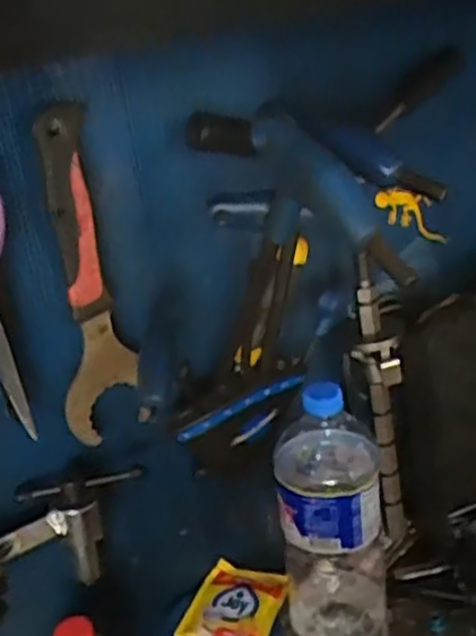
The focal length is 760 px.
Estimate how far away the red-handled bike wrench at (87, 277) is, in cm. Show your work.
Edges: (64, 102), (100, 443)
Real size across the line of sight: about 24.7 cm
Size in pixels = sqrt((100 - 64)^2 + (443 - 102)^2) = 343 px
Depth = focal length * real size / size in pixels = 760 * 24.7 / 343 = 54.7 cm
